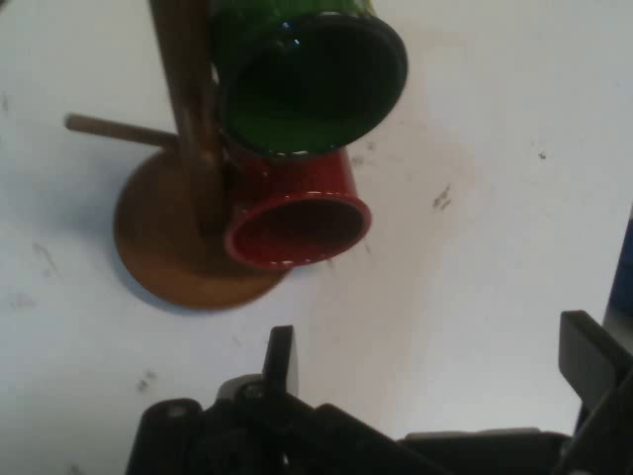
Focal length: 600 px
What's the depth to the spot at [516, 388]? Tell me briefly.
461 millimetres or so.

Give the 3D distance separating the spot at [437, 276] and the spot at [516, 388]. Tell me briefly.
Just about 103 millimetres.

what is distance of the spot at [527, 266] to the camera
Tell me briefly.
Somewhere near 499 millimetres.

